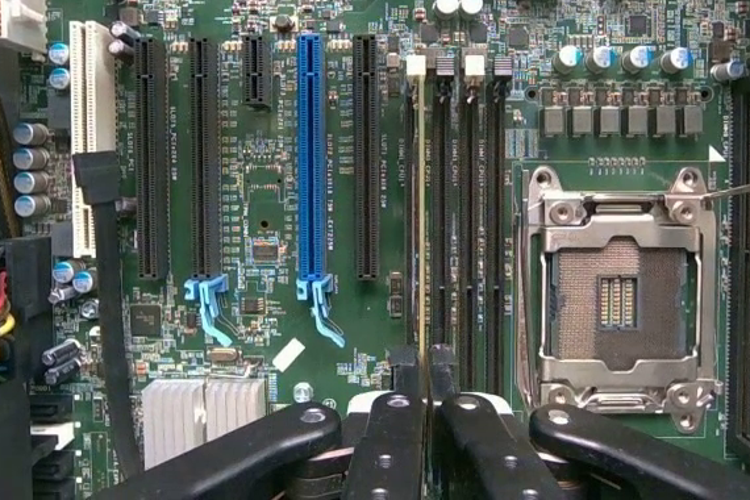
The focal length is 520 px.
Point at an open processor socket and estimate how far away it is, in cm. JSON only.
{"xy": [623, 303], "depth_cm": 19.6}
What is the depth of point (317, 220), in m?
0.192
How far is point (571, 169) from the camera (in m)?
0.197
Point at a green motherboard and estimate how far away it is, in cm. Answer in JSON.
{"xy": [273, 344], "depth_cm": 20.1}
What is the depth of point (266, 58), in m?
0.193
